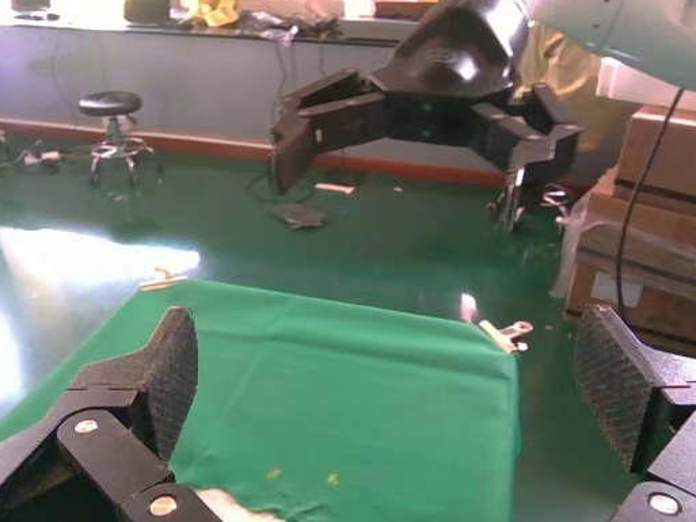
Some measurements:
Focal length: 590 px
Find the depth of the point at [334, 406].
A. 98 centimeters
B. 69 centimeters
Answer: B. 69 centimeters
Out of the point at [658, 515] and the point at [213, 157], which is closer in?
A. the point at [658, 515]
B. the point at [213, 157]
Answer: A. the point at [658, 515]
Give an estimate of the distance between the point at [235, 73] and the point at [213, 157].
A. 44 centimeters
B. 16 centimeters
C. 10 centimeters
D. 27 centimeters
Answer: A. 44 centimeters
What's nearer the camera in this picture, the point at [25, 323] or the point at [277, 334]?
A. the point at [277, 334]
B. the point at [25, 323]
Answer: A. the point at [277, 334]
